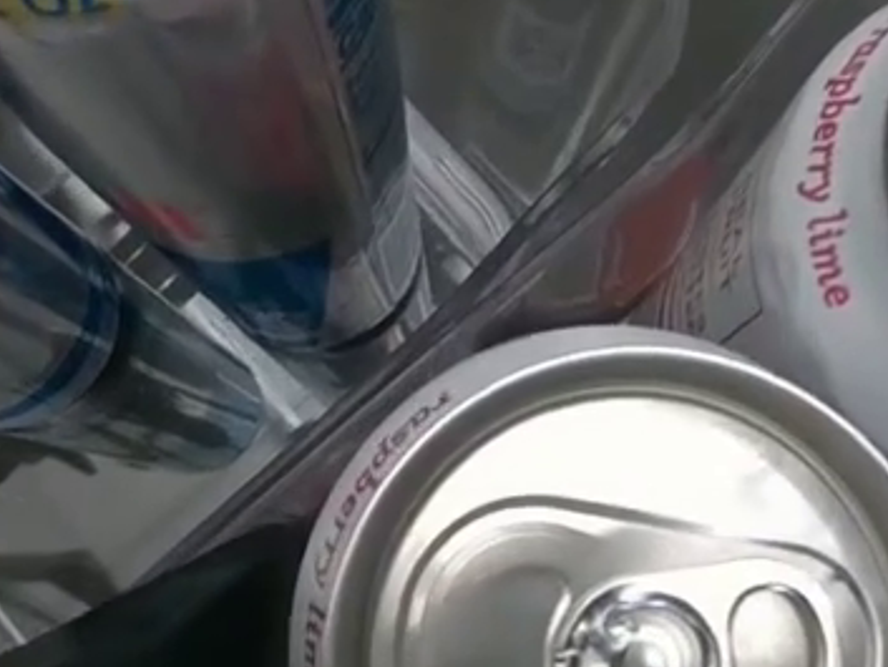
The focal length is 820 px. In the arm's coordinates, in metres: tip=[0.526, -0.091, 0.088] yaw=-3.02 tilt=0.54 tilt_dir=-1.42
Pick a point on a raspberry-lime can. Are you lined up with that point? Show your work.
Raspberry-lime can: at (630, 622)
Going straight down, the gripper lands at: (570, 551)
Offset right in the image ≈ 0.002 m
Offset up in the image ≈ -0.006 m
Image right, in the arm's axes = (cos(yaw), sin(yaw)) = (cos(-3.02), sin(-3.02)) = (-0.993, -0.121)
Image up, in the arm's axes = (-sin(yaw), cos(yaw)) = (0.121, -0.993)
Move = offset right × image right + offset up × image up = 0.002 × (-0.993, -0.121) + (-0.006) × (0.121, -0.993) = (-0.003, 0.006) m
New position = tip + move = (0.526, -0.091) + (-0.003, 0.006) = (0.523, -0.085) m
Length of the move = √((-0.003)² + 0.006²) = 0.007 m
Lined up (within 0.02 m)? 0.007 < 0.02, so yes
